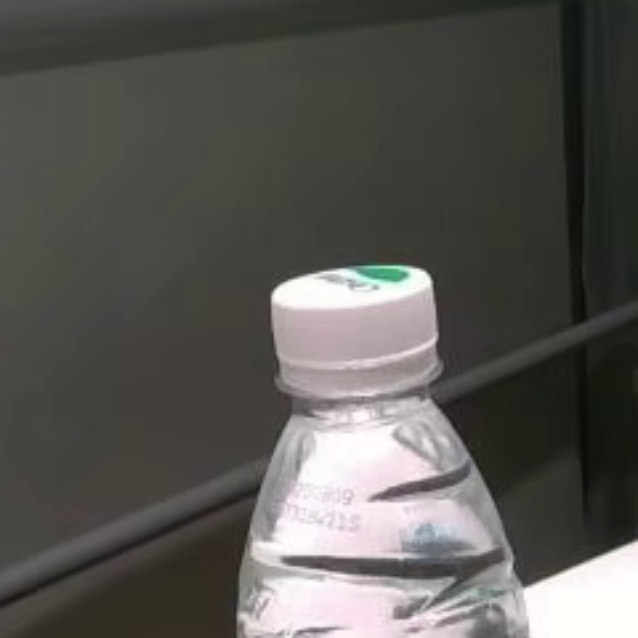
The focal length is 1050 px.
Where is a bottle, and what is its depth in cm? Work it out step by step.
Position in the image: (381, 607)
Edge pixels: (239, 622), (526, 614)
Span in the image = √((526 − 239)² + (622 − 614)²) = 287 px
Actual span ≈ 5.7 cm
Depth = focal length × actual span / span in the image = 1050 × 5.7 / 287 = 20.9 cm
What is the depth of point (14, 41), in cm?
59.9
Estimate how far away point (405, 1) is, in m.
0.798
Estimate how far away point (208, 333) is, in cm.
97.4
